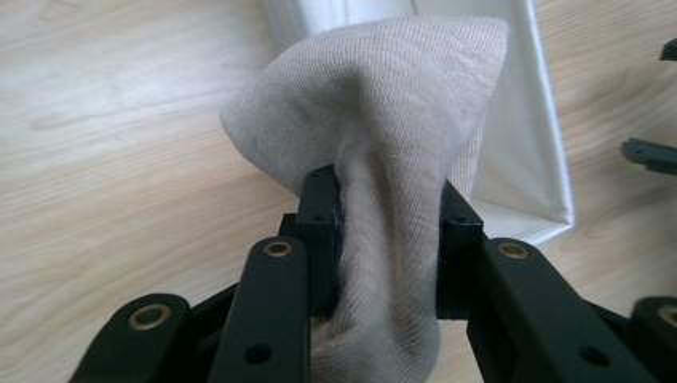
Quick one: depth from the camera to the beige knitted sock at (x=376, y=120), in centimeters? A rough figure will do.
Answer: 8
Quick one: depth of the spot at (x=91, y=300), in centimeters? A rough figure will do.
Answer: 22
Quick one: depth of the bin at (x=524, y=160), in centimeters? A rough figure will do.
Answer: 19
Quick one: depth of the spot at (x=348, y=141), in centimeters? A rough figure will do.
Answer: 10
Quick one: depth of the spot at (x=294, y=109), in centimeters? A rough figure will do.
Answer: 10
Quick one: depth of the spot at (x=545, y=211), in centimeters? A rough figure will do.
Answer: 18
